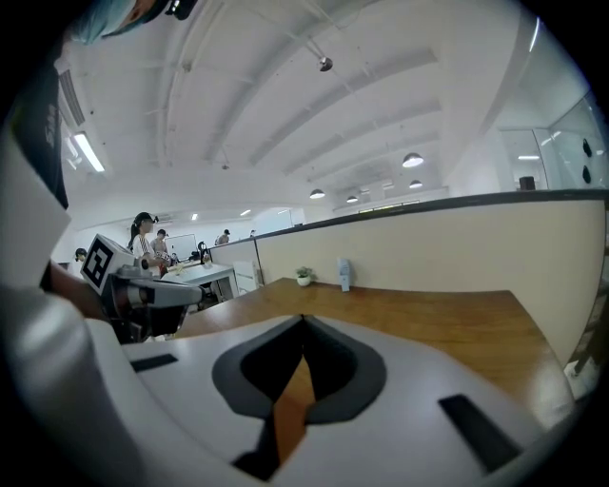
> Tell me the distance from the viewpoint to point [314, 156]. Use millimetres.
Roughly 3991 mm from the viewpoint.
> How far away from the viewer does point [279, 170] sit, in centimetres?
It's 462.6 cm away.
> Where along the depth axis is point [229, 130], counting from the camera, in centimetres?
That's 236.7 cm.
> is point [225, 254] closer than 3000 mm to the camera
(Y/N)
Y
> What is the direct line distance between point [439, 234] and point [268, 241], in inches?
Straight line: 33.1 in.
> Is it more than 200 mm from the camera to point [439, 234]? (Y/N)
Y
